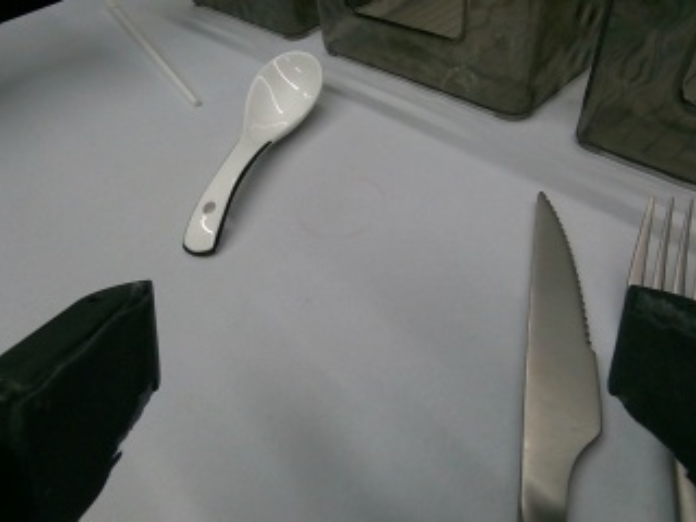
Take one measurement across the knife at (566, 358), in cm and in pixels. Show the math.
True size ~ 1.9 cm
Endpoints: (528, 357), (595, 360)
Size in the image = sqrt((595 - 528)**2 + (360 - 357)**2) = 67 px
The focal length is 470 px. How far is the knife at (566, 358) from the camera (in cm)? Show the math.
Distance = focal length * true size / size in the image = 470 * 1.9 / 67 = 13.3 cm
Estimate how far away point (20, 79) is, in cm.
36.9
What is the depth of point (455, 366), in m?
0.15
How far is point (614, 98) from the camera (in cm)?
18.6
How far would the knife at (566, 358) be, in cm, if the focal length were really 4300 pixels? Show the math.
Distance = focal length * true size / size in the image = 4300 * 1.9 / 67 = 121.9 cm
